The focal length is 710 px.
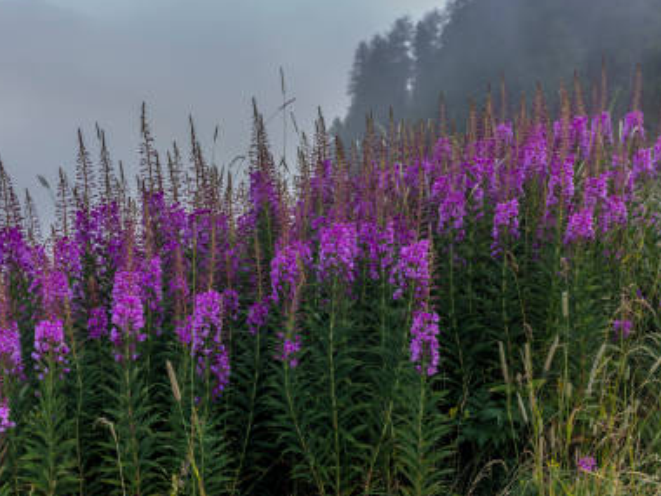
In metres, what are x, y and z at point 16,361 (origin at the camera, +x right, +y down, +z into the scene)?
(-1.83, 0.66, 4.05)

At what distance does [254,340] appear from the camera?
4.38 m

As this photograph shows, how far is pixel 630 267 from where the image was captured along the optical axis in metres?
5.39

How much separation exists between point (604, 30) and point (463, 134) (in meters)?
46.0

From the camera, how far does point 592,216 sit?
4.86 metres

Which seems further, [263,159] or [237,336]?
[263,159]

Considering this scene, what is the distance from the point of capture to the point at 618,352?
522 centimetres

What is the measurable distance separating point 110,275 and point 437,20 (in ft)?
194

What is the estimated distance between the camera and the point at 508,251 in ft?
15.6

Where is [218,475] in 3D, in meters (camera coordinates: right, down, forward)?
(-0.63, 1.28, 3.96)

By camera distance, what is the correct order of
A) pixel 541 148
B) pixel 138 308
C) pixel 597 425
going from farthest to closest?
pixel 541 148 > pixel 597 425 > pixel 138 308

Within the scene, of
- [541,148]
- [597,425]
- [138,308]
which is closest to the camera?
[138,308]

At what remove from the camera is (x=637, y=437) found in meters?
4.96

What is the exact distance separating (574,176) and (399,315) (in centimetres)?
244

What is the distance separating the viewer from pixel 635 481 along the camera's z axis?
4695 millimetres

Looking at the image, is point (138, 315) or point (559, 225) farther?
point (559, 225)

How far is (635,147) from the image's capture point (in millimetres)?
6413

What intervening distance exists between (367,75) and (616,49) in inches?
1066

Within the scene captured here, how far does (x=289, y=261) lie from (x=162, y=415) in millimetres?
1311

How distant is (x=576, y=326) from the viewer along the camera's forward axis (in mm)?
4588

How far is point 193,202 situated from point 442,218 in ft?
5.81

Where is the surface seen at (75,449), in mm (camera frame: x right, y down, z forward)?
(-1525, 1207, 4172)
